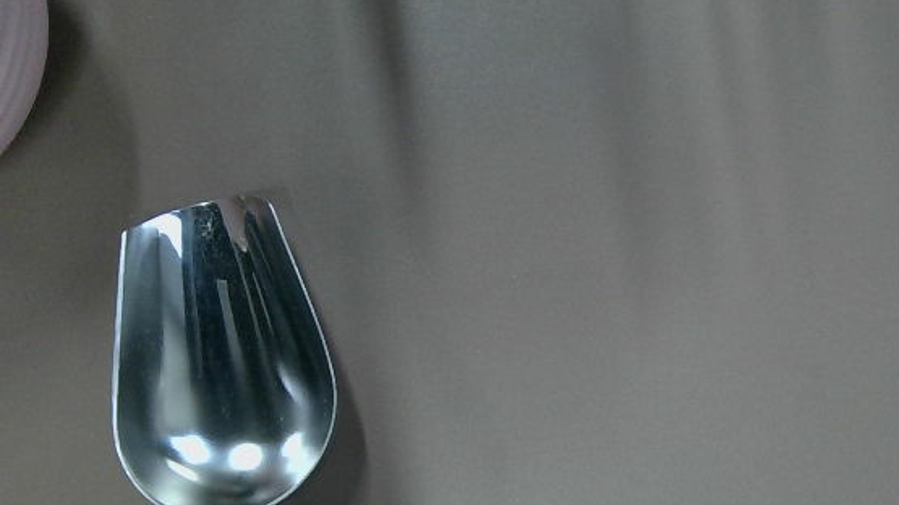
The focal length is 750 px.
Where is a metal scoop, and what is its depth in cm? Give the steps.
Pixel: (221, 377)
Endpoints: (125, 468), (311, 468)
Apparent size = 311 - 125 = 186 px
Physical size ~ 7.8 cm
Depth = focal length * physical size / apparent size = 750 * 7.8 / 186 = 31.5 cm
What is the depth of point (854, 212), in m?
0.36
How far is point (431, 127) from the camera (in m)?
0.35
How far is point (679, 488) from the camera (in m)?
0.36
